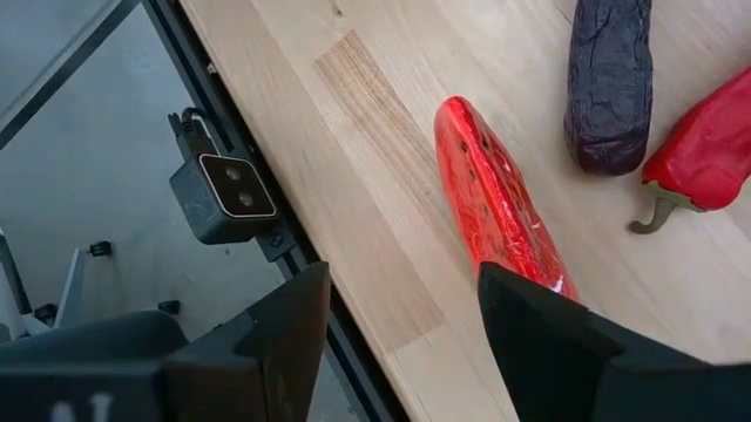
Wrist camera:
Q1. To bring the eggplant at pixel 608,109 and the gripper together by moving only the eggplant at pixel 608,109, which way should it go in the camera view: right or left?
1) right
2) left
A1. 2

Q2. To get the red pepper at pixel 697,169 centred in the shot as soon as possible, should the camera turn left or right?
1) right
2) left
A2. 1

